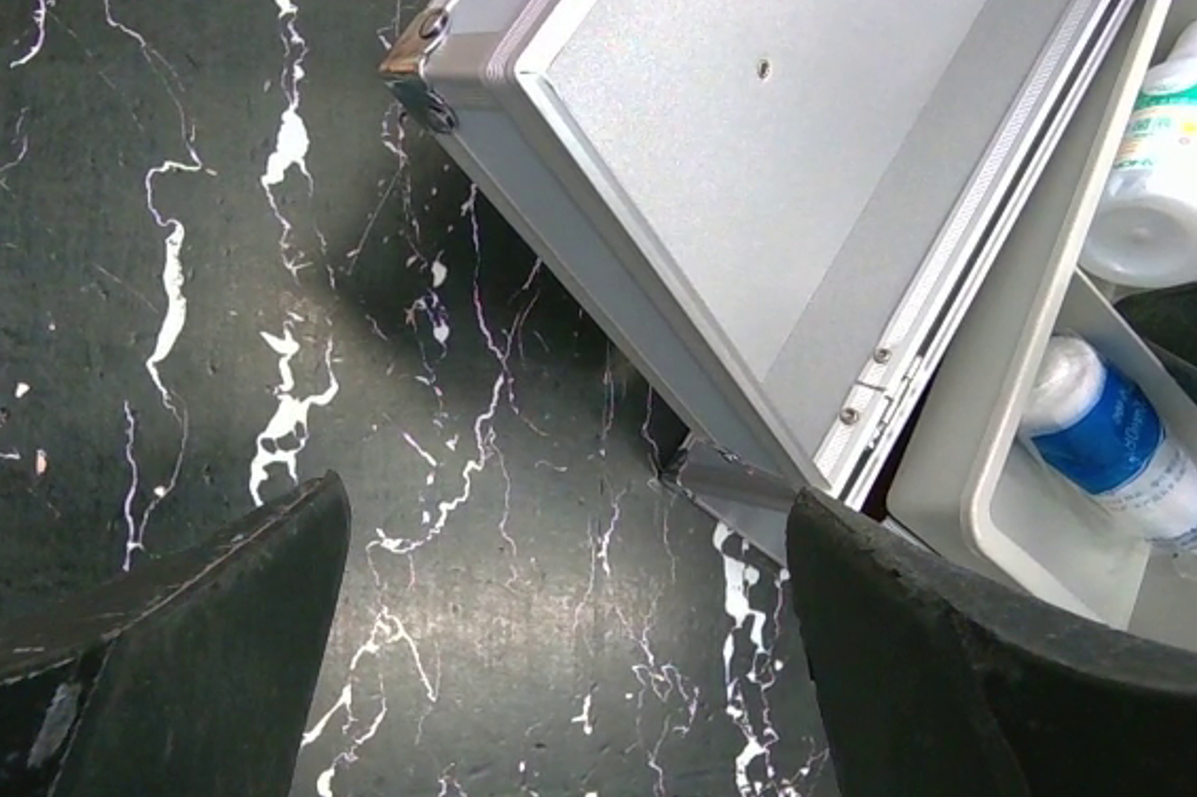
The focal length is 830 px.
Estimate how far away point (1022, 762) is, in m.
0.070
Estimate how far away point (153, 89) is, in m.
0.278
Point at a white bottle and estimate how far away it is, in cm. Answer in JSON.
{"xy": [1092, 425], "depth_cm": 25.0}
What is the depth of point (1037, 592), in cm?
23.1
